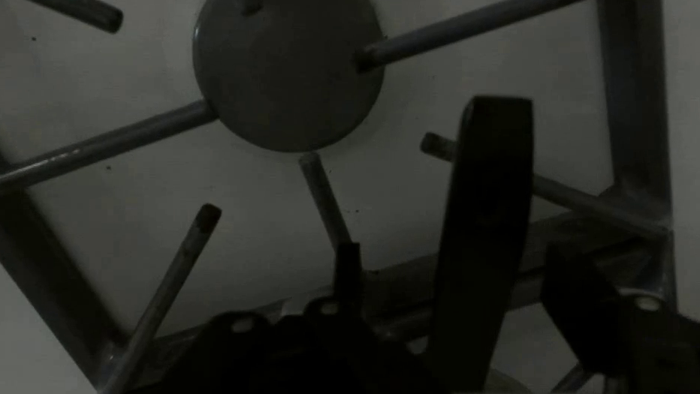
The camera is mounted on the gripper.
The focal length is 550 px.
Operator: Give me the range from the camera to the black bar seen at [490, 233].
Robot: About 14.7cm.
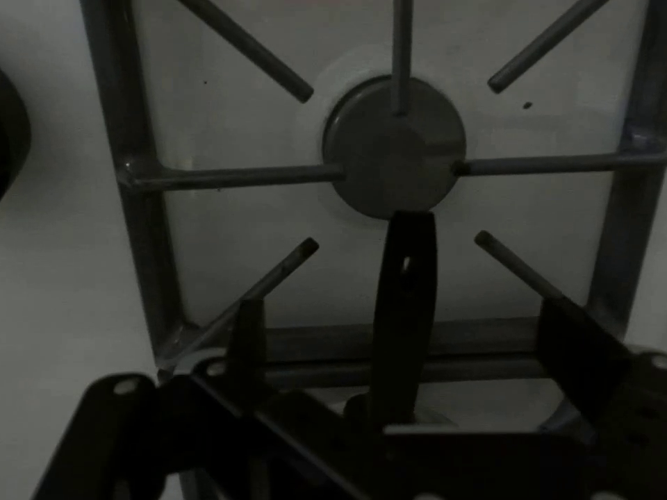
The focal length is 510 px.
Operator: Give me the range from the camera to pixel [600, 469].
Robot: About 7.7cm.
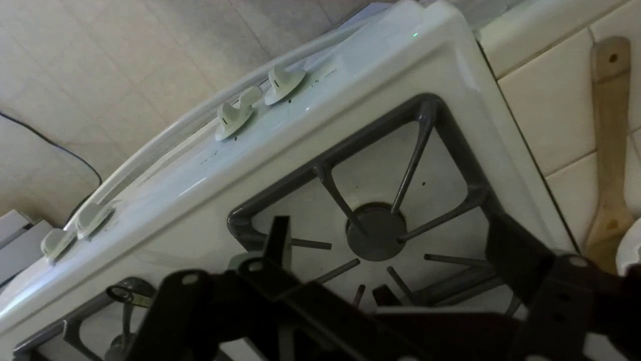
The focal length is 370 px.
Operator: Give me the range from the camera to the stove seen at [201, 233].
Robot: About 42.4cm.
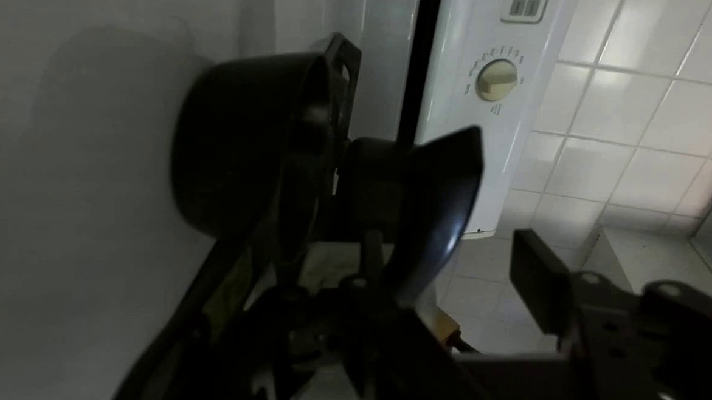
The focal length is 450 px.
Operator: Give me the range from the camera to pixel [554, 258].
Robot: About 13.8cm.
